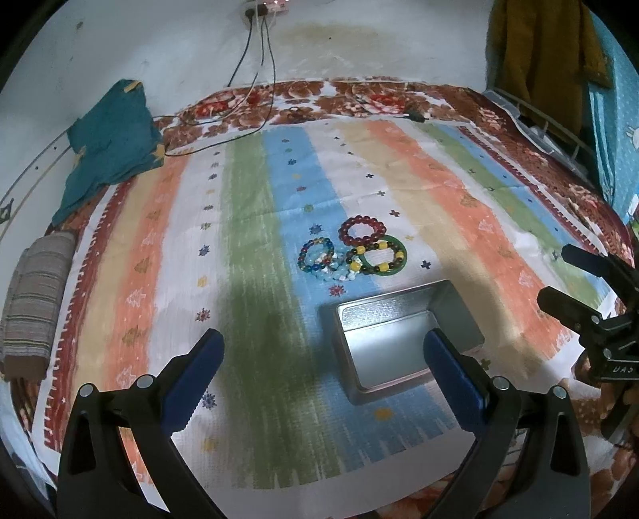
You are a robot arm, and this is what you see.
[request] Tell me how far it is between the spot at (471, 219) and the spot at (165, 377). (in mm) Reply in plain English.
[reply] The spot at (165, 377) lies at a distance from the spot at (471, 219) of about 511 mm.
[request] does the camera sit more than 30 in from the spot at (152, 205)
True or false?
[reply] false
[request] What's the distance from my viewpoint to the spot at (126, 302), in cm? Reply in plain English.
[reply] Seen from the camera, the spot at (126, 302) lies at a depth of 30.3 cm.
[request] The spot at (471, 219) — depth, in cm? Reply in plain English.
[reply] The range from the camera to the spot at (471, 219) is 41.8 cm.
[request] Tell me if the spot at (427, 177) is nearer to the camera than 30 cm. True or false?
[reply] false
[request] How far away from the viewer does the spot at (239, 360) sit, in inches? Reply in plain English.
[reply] The spot at (239, 360) has a depth from the camera of 10.2 in.
